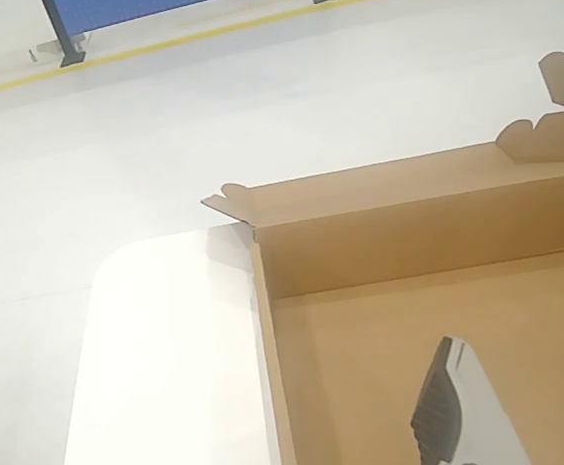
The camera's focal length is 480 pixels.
Measured from the camera, the farther of the spot at pixel 224,200 and the spot at pixel 11,398 is the spot at pixel 11,398.
Measured from the camera, the farther of the spot at pixel 456,308 and the spot at pixel 121,97 is the spot at pixel 121,97.
Measured from the camera, the farther of the spot at pixel 283,195 and the spot at pixel 353,419 is the spot at pixel 283,195.
The distance from the camera to the spot at pixel 225,148 is 203.8cm.
As the crow flies, the spot at pixel 11,398 to the spot at pixel 283,195 is 119.4cm.
